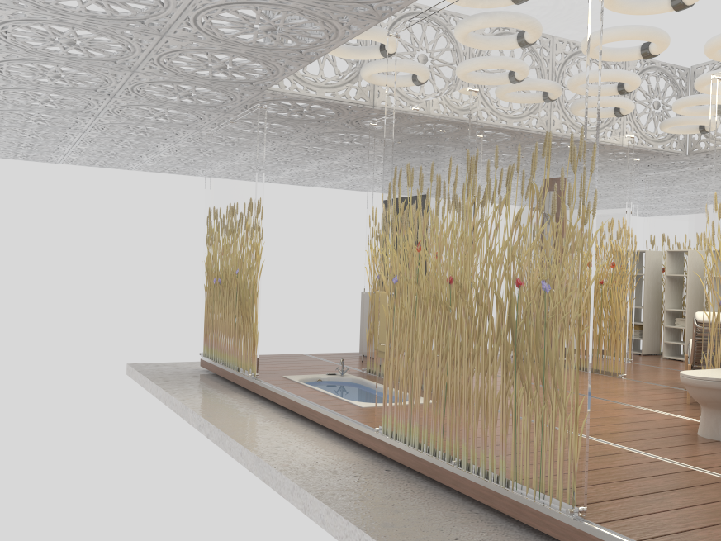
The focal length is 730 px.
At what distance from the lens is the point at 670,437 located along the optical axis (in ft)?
16.0

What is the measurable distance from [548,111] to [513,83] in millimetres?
321

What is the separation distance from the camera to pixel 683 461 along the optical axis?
4.24m

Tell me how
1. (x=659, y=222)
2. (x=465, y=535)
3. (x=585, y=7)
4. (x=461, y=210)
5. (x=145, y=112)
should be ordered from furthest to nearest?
(x=659, y=222) → (x=145, y=112) → (x=461, y=210) → (x=465, y=535) → (x=585, y=7)

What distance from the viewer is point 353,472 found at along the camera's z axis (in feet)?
14.5

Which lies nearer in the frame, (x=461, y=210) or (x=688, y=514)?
(x=688, y=514)

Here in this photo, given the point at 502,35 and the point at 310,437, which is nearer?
the point at 502,35

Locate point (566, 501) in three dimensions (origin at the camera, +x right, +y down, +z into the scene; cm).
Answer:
(90, 101, 318)

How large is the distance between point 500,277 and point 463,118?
3.04 feet

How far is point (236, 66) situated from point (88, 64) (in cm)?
133

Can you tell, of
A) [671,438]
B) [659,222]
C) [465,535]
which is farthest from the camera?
[659,222]

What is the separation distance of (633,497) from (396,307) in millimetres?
1744

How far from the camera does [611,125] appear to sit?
9.43 metres

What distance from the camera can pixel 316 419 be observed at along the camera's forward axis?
221 inches

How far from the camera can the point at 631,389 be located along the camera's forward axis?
22.9 feet

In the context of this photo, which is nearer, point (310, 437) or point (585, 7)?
point (585, 7)

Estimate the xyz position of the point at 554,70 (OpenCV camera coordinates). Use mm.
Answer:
(886, -912, 3332)

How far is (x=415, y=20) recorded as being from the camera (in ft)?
14.6

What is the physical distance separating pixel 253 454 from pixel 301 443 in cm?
42

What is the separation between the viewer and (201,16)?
514 centimetres

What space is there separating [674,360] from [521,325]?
7133 millimetres

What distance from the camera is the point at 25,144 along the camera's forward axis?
436 inches

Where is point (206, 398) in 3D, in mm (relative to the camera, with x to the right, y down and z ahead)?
(-1419, 1178, 6757)
